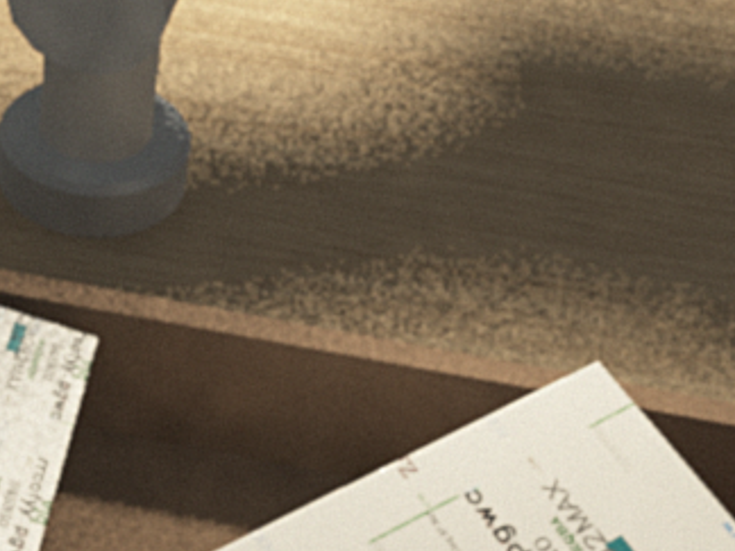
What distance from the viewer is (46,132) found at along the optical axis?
2.278 feet

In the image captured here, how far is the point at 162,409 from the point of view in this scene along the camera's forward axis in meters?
0.604

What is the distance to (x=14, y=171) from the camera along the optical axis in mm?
689

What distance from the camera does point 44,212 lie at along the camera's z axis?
692 mm

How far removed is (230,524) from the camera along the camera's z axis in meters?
0.594

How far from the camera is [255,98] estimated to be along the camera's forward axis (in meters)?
0.813

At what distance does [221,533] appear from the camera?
0.590 meters
